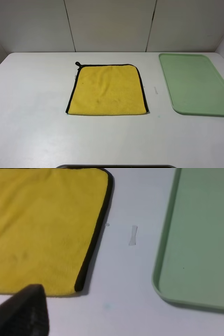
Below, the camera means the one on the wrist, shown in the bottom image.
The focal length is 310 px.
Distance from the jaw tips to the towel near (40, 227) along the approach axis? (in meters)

about 0.375 m

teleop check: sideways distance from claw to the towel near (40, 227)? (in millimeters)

183 mm to the left

